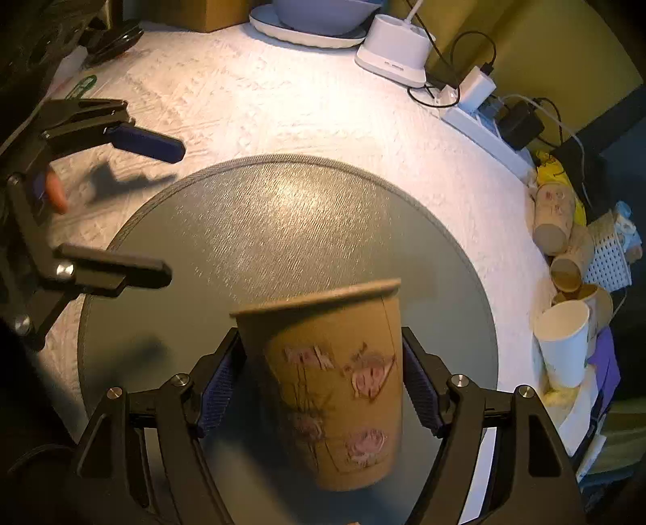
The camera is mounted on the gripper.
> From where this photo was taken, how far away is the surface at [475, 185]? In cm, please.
22.5
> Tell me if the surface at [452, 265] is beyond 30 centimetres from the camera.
No
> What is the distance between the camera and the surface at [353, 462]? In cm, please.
7.8
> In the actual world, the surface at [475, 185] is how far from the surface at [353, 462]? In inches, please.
10.8
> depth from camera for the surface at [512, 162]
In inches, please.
10.0
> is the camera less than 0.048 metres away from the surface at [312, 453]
No
